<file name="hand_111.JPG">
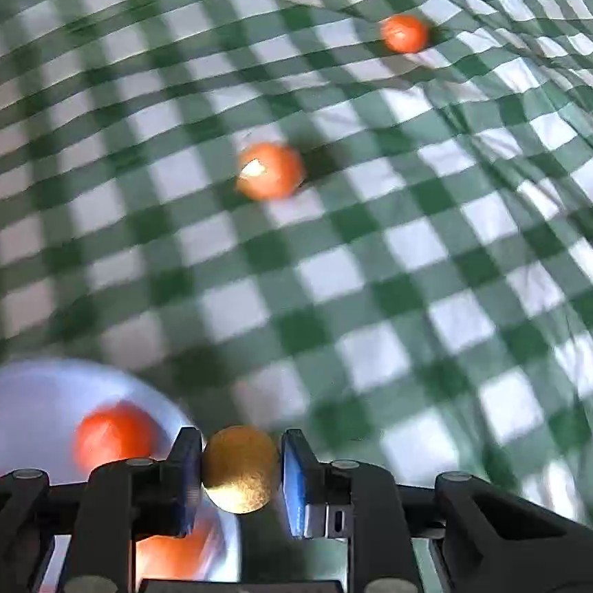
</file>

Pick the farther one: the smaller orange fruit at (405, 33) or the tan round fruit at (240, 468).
the smaller orange fruit

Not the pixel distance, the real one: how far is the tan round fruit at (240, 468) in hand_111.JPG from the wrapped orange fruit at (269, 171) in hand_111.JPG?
22 cm

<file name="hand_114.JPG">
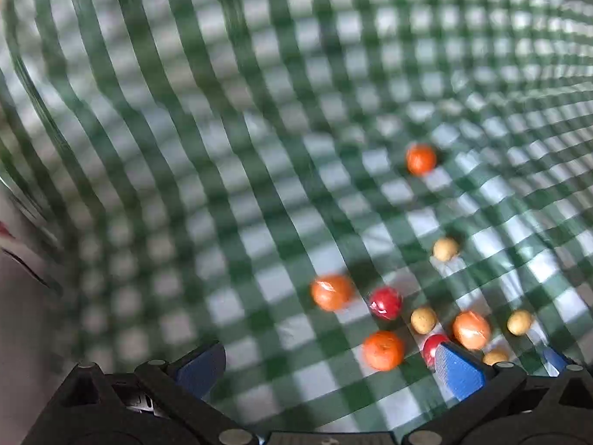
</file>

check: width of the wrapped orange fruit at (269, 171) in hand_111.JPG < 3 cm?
no

